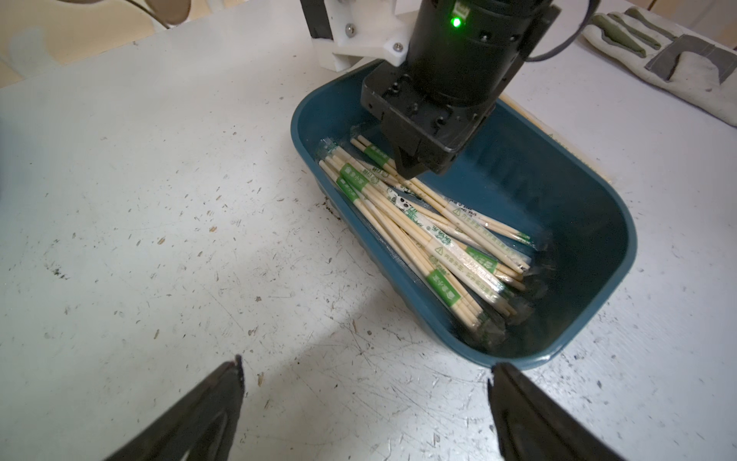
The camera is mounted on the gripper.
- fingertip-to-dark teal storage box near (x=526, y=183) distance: 22.0cm
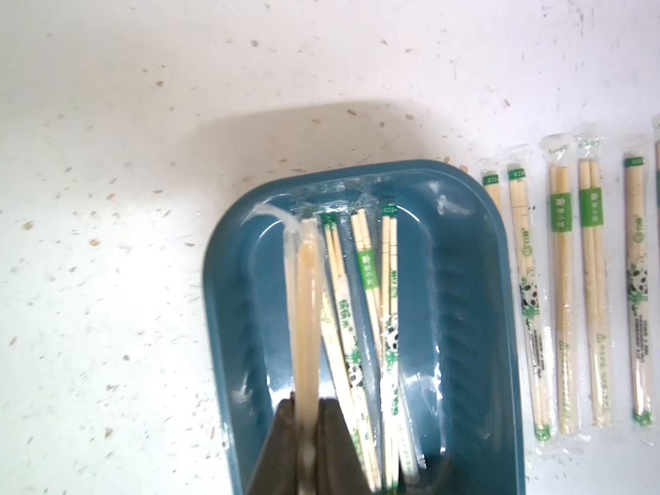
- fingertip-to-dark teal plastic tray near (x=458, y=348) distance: 16.1cm
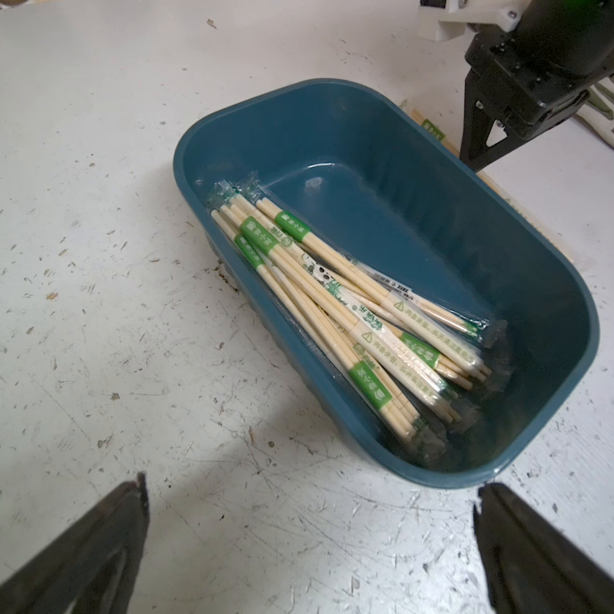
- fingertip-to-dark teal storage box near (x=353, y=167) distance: 27.4cm
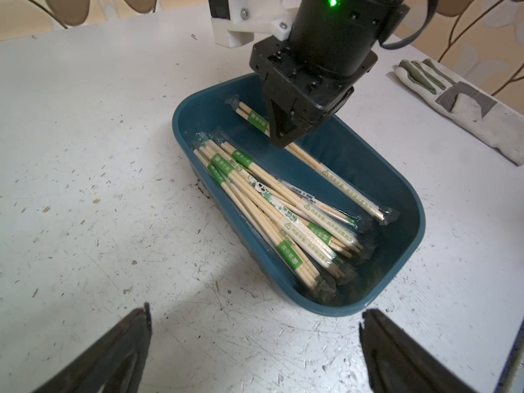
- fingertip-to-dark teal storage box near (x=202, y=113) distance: 23.8cm
